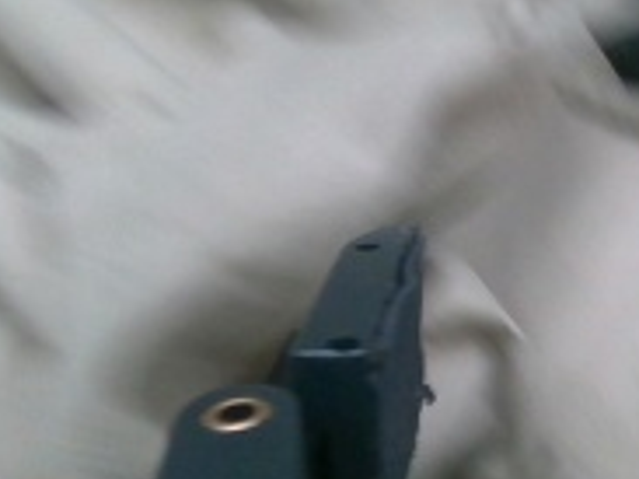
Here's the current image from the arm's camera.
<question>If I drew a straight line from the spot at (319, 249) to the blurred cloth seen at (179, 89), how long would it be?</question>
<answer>About 6 cm.</answer>
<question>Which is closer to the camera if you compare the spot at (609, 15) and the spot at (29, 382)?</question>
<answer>The spot at (29, 382).</answer>
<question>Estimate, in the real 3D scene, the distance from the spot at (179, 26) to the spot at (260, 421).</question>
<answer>About 18 cm.</answer>
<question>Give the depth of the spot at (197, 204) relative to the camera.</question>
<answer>About 20 cm.</answer>
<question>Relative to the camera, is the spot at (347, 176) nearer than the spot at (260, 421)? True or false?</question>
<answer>False.</answer>
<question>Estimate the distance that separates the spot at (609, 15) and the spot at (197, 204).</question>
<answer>About 14 cm.</answer>
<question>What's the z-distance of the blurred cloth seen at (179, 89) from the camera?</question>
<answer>About 22 cm.</answer>
